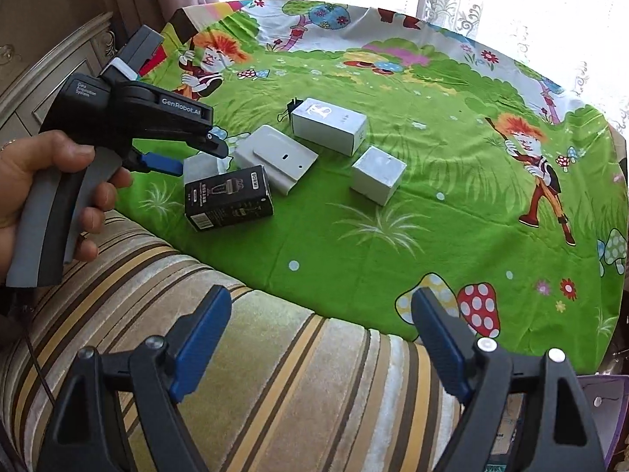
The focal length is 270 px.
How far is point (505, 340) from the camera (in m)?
0.198
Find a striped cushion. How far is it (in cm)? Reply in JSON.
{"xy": [307, 411], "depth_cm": 11.8}
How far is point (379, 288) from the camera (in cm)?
23.4
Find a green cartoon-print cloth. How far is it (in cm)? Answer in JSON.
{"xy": [506, 213], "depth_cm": 27.4}
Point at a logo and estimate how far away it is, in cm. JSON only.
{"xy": [165, 101], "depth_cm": 15.1}
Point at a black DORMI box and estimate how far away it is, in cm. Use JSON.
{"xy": [231, 198], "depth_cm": 23.8}
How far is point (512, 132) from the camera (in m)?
0.364
